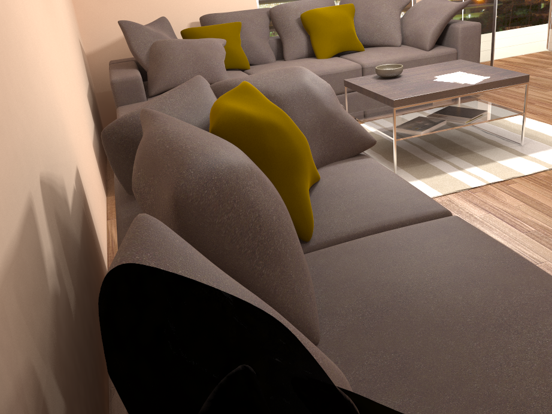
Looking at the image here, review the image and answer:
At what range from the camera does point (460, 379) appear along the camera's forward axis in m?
1.25

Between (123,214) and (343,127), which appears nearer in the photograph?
(123,214)

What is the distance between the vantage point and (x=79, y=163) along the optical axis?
292cm

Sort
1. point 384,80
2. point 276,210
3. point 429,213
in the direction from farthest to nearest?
1. point 384,80
2. point 429,213
3. point 276,210

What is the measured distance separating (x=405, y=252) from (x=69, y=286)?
1.15m

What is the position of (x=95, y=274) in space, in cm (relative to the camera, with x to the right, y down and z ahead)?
(-86, 32, 254)

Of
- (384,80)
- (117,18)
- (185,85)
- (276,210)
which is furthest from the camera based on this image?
(117,18)

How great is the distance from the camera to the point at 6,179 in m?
1.33

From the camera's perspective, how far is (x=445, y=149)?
420 cm

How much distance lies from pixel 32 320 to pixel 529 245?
245 centimetres

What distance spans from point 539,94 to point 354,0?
213 cm

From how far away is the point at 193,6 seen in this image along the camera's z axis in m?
5.69

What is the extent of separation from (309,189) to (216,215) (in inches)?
40.2

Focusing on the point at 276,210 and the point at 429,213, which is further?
the point at 429,213

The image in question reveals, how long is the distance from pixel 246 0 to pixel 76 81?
2674 mm

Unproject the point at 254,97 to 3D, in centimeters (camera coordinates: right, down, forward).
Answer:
(-9, -45, 218)

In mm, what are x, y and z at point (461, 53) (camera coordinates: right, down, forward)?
(1835, -1516, 5196)

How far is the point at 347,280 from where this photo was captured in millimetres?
1676

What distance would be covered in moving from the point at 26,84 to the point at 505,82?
10.6ft

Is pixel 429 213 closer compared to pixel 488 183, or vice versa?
pixel 429 213

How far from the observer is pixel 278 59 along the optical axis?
570cm

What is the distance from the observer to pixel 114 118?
19.3 feet

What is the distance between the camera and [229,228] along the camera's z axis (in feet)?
4.20
